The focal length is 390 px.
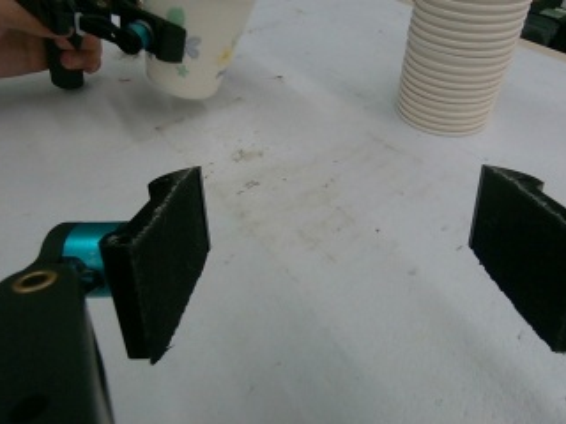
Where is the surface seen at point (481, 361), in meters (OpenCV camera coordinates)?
(0.085, 0.064, 0.158)

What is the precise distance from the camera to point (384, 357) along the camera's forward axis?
0.161 meters

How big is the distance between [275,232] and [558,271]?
0.153m

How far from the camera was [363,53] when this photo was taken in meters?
0.377

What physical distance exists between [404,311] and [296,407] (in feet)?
0.213

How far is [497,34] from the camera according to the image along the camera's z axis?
0.228m

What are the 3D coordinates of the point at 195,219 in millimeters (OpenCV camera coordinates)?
(-23, 2, 104)

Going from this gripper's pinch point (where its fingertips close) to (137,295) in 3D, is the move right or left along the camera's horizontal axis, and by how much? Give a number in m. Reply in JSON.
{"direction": "left", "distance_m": 0.044}

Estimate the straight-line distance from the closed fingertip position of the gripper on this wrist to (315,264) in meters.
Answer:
0.088

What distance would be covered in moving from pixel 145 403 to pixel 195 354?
25 millimetres

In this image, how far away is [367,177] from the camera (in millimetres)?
244

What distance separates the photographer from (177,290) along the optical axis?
91 millimetres

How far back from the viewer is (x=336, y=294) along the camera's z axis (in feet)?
0.606

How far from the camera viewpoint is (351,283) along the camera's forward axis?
0.189m

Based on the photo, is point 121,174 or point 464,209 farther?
point 121,174

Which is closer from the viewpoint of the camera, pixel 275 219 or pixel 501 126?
pixel 275 219

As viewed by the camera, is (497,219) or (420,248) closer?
(497,219)

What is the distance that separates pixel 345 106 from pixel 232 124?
0.091 meters

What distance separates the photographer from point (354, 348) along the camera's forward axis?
0.165 metres

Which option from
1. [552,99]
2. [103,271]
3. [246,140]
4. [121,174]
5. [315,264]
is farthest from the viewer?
[552,99]

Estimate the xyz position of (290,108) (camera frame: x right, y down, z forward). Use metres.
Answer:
(0.007, -0.082, 0.307)

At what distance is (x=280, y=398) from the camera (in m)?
0.153

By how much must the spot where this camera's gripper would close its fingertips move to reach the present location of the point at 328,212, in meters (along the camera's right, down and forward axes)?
(0.010, -0.006, 0.112)

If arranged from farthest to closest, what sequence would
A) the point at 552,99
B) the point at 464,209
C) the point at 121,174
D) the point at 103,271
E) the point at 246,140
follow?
the point at 552,99, the point at 246,140, the point at 121,174, the point at 464,209, the point at 103,271

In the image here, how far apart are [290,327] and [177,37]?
192 millimetres

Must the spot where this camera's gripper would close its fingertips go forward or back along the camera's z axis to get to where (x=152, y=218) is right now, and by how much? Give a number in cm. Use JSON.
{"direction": "back", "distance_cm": 2.9}

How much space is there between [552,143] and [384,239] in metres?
0.163
